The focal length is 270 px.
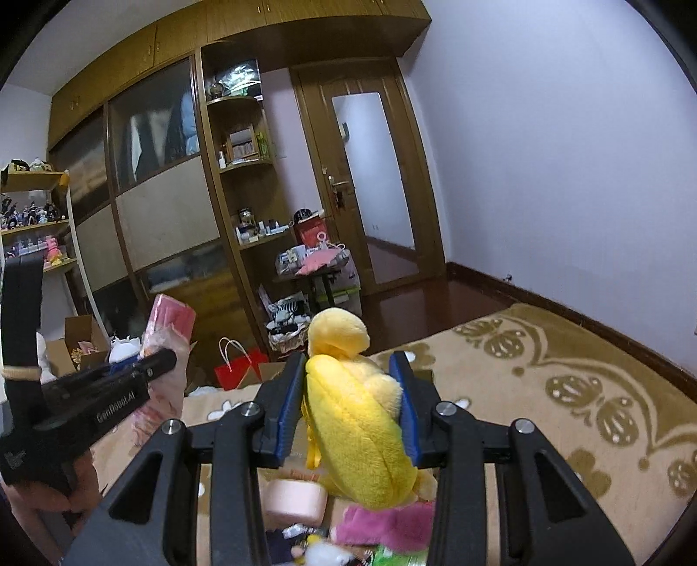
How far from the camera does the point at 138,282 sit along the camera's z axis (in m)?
1.262

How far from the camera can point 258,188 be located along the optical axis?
149.7 centimetres

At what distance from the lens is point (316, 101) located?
1.694m

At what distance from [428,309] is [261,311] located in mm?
1085

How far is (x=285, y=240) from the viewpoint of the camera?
5.218 ft

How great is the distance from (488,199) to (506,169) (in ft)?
0.922

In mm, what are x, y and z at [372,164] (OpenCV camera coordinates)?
(190, -973, 1943)

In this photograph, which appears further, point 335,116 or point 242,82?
point 335,116

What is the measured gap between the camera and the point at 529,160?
1040 millimetres

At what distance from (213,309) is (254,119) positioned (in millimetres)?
1190

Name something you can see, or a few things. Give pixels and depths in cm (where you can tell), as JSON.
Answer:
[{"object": "pink plush", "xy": [384, 523]}, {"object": "yellow plush toy", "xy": [353, 418], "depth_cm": 8.4}]

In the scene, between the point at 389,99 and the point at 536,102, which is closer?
the point at 536,102

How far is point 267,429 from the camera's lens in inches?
2.73

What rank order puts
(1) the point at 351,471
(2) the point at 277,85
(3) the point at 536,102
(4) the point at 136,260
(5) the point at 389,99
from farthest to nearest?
(5) the point at 389,99 → (2) the point at 277,85 → (4) the point at 136,260 → (3) the point at 536,102 → (1) the point at 351,471

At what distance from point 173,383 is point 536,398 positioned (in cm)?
46.0

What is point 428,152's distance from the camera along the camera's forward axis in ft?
6.442

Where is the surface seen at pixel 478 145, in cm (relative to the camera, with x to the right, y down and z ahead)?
(81.9, -90.6, 137.4)

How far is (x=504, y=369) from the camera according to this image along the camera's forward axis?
40.2 cm
